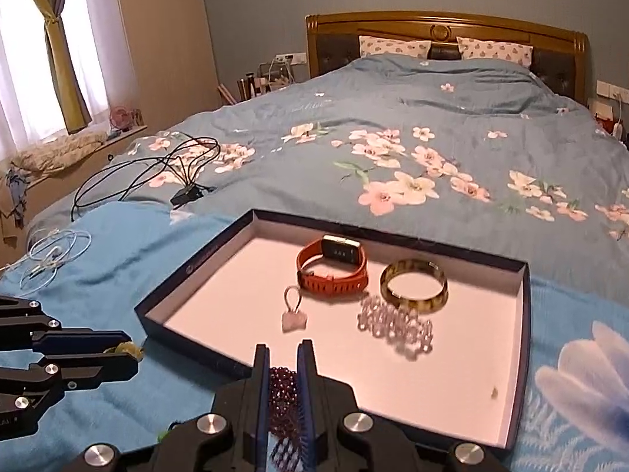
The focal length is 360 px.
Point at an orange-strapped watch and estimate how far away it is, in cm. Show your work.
Pixel: (335, 248)
Opposite edges: (297, 269), (366, 263)
Size in the image = sqrt((366 - 297)^2 + (269 - 263)^2) = 69 px
Physical size ≈ 6.7 cm
Distance = focal length * physical size / size in the image = 360 * 6.7 / 69 = 35.0 cm
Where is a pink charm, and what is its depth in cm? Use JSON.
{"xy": [293, 319], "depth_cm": 29.5}
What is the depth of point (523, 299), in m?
0.251
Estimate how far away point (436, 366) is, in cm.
24.0
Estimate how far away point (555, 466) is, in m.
0.153
